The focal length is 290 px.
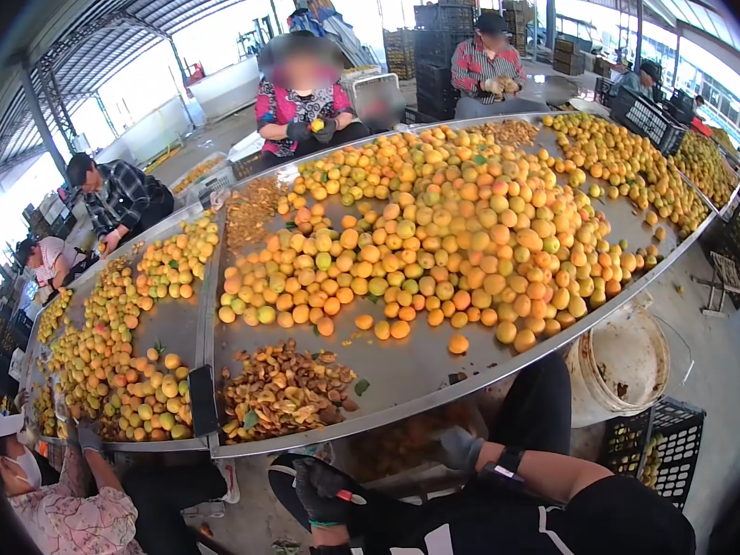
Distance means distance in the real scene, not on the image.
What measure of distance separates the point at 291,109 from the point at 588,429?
5.776ft

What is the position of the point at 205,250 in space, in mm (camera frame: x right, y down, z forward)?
(-520, -86, 787)

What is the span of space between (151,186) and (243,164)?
640 mm

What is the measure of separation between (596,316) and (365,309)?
548 mm

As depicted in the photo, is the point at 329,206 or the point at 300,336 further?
the point at 329,206

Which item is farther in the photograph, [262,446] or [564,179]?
[564,179]

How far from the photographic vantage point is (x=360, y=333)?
62.2 cm

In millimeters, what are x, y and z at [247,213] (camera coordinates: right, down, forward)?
(-425, -220, 906)

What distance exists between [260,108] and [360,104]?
87.2 centimetres

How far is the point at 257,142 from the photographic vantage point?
151.1 cm

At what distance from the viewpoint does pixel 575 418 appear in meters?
0.617

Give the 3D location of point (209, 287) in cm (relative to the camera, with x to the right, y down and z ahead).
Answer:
(-45.5, 2.7, 71.5)

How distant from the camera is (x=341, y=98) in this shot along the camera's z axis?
1.117 metres

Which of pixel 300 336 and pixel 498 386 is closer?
pixel 300 336

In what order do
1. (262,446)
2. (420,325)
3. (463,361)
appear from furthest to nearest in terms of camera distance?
(420,325) > (463,361) > (262,446)

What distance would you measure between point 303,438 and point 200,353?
0.338 meters

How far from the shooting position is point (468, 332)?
59.2 cm

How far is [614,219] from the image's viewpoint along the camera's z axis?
2.635 feet

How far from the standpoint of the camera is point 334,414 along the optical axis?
0.512 m

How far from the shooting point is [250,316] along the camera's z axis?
2.164ft

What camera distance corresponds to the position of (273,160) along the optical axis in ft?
3.971

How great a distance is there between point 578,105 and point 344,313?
2.787 metres

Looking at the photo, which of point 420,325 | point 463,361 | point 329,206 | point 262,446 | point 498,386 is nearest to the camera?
point 262,446
